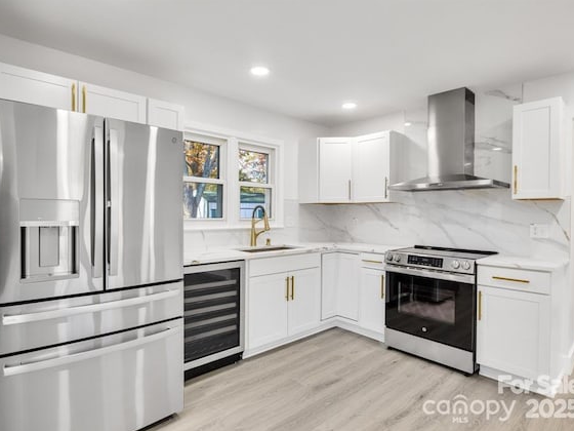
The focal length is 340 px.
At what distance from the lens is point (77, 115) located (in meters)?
1.75

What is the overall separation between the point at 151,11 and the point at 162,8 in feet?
0.28

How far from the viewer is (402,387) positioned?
8.60 feet

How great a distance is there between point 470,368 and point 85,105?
3.51 metres

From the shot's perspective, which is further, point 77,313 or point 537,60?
point 537,60

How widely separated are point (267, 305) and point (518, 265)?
2.05 metres

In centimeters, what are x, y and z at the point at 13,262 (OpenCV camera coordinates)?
(-130, 22, 157)

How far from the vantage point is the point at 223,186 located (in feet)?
11.7

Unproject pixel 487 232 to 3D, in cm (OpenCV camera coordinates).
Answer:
(195, 16, 337)

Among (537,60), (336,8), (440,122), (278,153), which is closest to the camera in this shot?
(336,8)

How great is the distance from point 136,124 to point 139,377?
148 cm

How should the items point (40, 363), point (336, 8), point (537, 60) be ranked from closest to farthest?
point (40, 363)
point (336, 8)
point (537, 60)

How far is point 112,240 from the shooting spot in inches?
73.1

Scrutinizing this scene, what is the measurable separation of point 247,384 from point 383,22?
2706 mm

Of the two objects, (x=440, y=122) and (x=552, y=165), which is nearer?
(x=552, y=165)

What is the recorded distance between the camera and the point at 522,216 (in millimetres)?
3163

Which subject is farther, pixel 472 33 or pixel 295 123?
pixel 295 123

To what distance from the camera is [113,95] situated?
2.36 m

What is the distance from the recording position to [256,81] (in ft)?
10.2

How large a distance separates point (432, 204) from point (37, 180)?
3.54m

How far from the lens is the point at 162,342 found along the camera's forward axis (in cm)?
206

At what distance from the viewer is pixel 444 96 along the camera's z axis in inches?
133

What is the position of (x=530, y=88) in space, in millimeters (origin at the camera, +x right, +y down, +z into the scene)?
(2183, -1138, 3125)
